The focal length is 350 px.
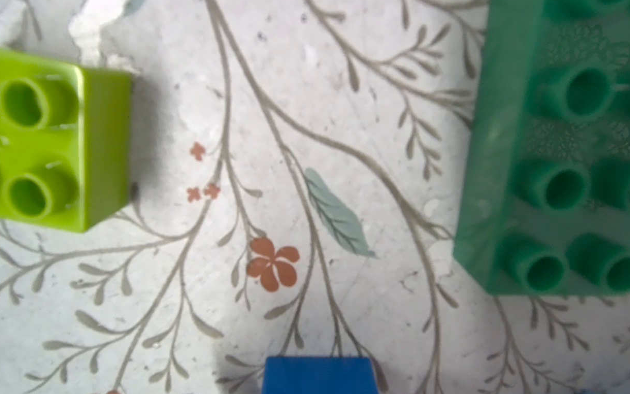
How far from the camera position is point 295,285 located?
97 millimetres

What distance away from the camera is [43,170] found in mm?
65

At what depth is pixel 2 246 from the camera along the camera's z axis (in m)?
0.091

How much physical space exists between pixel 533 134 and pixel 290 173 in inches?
2.06

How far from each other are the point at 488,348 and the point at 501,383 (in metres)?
0.014

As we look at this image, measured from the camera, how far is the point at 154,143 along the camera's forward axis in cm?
8.6

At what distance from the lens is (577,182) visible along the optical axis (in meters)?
0.068

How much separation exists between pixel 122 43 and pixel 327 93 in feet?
0.160

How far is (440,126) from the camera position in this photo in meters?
0.088

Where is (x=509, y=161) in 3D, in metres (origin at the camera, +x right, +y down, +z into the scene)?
(0.038, -0.006, 0.071)

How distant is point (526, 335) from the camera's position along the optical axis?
0.341ft

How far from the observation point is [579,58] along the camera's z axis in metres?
0.066

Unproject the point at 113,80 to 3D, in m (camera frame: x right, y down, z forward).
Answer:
(-0.043, -0.023, 0.073)

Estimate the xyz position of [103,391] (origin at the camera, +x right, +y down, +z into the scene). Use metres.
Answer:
(-0.068, 0.058, 0.104)

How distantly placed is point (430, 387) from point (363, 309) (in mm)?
35

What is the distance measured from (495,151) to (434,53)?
26 mm

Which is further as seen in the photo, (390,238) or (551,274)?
(390,238)

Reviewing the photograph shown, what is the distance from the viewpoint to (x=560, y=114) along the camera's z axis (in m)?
0.064

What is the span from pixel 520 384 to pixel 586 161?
72 mm

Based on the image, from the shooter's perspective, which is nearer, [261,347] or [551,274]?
[551,274]
